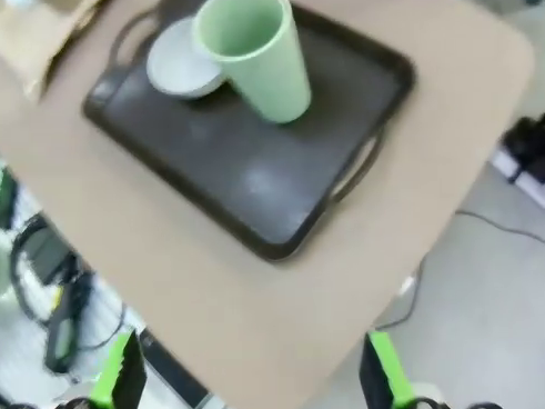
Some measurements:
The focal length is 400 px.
what depth is the surface at (480, 122) at
In inches, please.
17in
Which is farther from the spot the photo was taken from, the dark tray seen at (253, 172) or the surface at (21, 282)?
The surface at (21, 282)
Check which of the surface at (345, 233) and the surface at (445, 345) is farther from the camera.
The surface at (445, 345)
which is deeper the surface at (211, 205) or the surface at (437, 333)
The surface at (437, 333)
